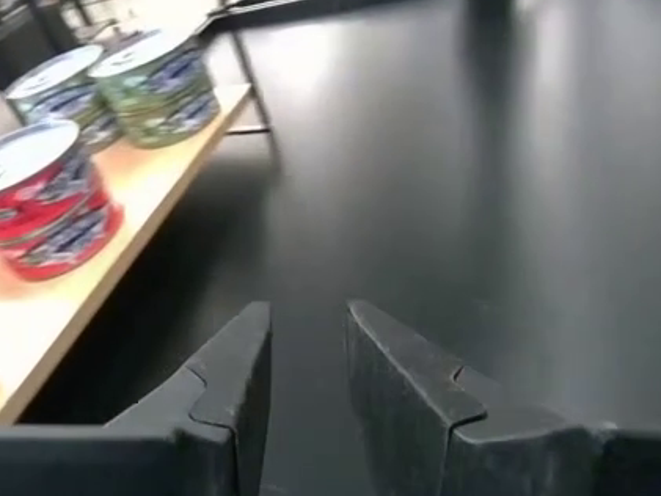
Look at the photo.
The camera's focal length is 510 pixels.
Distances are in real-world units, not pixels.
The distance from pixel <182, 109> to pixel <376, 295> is 208mm.
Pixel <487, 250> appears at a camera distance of 292mm.
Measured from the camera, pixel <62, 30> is 3277mm away.
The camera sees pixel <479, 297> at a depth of 270mm.
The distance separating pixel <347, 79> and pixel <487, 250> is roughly 267mm.
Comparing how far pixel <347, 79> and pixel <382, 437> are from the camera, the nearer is pixel <382, 437>.
